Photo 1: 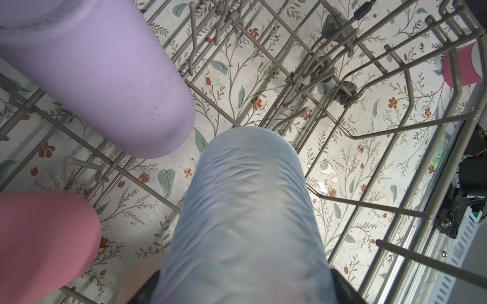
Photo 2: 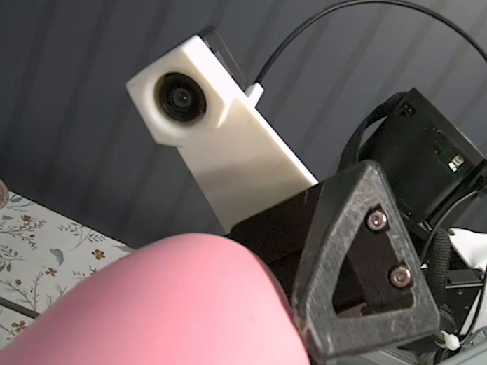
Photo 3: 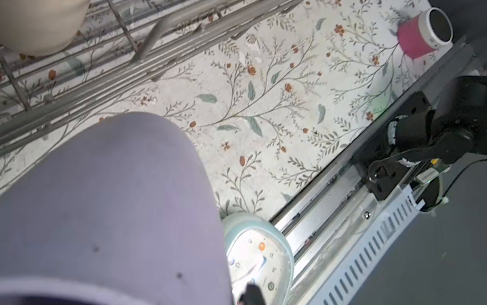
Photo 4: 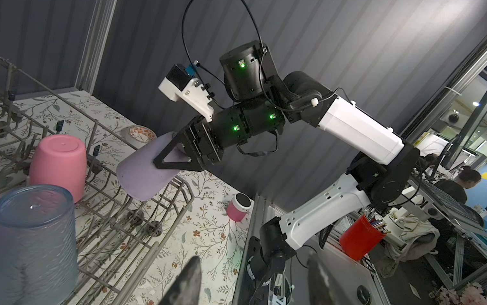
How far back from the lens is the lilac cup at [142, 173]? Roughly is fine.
357 millimetres.
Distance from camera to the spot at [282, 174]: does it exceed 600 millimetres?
Yes.
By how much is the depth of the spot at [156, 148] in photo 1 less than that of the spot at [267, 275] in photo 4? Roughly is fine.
314 millimetres.
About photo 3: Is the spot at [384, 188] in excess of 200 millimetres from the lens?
Yes.
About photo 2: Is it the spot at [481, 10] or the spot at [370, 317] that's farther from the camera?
The spot at [481, 10].
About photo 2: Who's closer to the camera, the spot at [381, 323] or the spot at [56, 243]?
The spot at [381, 323].
